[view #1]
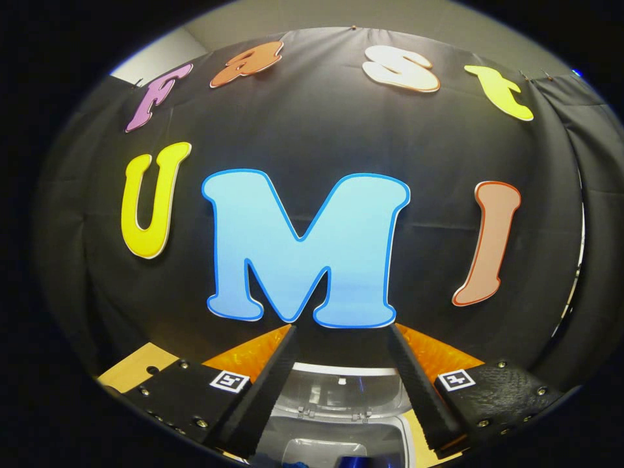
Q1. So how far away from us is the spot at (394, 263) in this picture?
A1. The distance between the lens and the spot at (394, 263) is 12.3 inches.

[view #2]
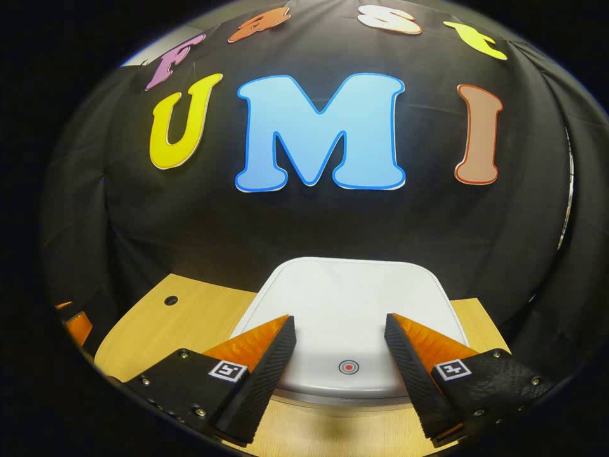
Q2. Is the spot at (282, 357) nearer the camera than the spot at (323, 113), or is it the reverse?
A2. Comparing how far the spot at (282, 357) and the spot at (323, 113) are from the camera, the nearer is the spot at (282, 357).

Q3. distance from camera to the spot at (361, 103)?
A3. The depth of the spot at (361, 103) is 12.3 inches.

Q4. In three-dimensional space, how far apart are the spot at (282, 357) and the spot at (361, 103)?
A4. Taking depth into account, the spot at (282, 357) and the spot at (361, 103) are 17.2 inches apart.

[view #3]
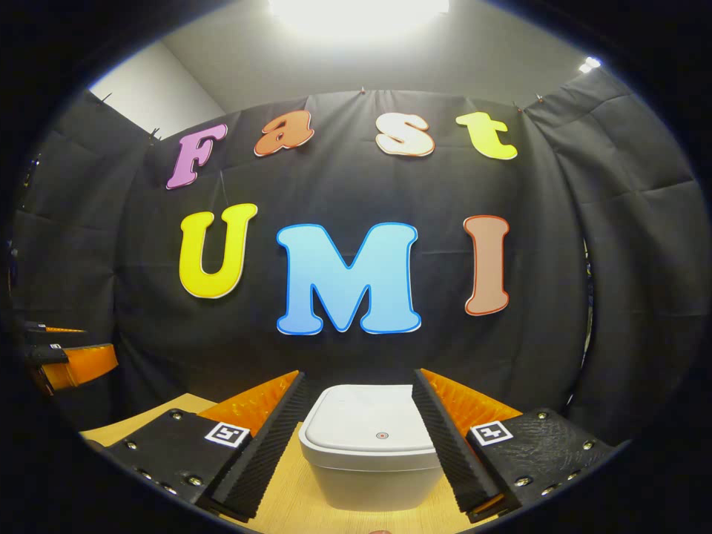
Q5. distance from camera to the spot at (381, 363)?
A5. Measured from the camera, the spot at (381, 363) is 21.5 inches away.

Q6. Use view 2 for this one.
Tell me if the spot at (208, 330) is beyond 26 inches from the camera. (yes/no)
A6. no

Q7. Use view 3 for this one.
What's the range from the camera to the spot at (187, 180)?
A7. From the lens, the spot at (187, 180) is about 25.3 inches away.

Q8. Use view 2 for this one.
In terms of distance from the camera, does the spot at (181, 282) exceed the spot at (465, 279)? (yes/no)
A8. yes

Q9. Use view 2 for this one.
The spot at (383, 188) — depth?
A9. The range from the camera to the spot at (383, 188) is 14.7 inches.

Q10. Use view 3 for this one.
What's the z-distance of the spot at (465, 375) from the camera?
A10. The estimated depth of the spot at (465, 375) from the camera is 21.4 inches.

